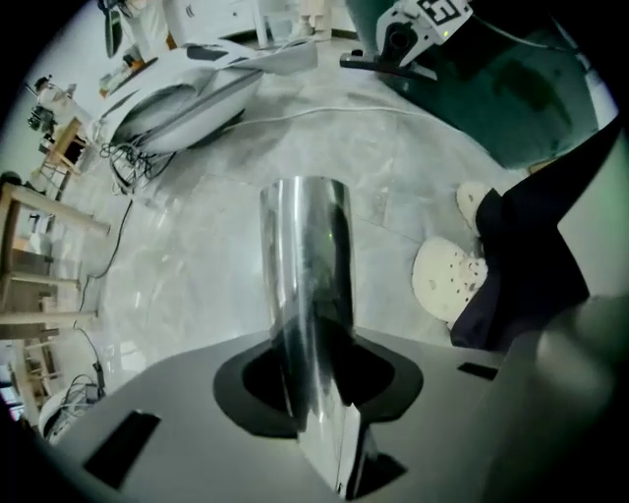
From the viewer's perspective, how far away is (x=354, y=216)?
258 mm

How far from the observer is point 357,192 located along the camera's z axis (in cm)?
26.7

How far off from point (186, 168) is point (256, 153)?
0.192 meters

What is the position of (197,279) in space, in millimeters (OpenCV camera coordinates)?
(-218, 50, 230)

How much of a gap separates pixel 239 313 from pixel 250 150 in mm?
337

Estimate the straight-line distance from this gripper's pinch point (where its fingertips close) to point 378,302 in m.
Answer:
0.163

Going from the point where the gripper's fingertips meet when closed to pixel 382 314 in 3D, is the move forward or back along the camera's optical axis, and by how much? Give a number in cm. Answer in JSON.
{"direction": "forward", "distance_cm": 12.0}

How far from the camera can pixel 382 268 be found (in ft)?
0.800

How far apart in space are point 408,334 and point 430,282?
103 mm

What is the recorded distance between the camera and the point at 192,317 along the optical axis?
0.713ft

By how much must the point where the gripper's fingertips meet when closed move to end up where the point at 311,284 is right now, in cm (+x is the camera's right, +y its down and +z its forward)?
(-1.0, -3.6, -3.2)

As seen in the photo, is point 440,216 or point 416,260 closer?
point 416,260

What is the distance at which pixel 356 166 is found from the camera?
277mm

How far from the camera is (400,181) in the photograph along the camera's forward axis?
0.906 ft

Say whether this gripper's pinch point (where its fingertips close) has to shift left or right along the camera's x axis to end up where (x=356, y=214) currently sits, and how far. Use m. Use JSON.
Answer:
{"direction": "right", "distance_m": 0.067}

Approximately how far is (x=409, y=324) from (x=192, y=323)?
0.402 meters

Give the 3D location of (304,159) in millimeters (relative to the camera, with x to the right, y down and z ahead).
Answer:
(-22, -192, 276)

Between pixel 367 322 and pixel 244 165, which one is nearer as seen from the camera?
pixel 367 322

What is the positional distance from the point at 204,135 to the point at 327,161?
0.273 m

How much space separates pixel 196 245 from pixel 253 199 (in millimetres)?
142

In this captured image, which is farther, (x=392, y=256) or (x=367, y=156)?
(x=367, y=156)

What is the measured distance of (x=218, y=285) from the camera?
0.754 feet

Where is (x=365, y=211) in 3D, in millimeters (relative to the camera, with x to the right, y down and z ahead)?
(92, -76, 260)

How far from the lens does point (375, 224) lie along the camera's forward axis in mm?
257

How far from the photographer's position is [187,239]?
242mm
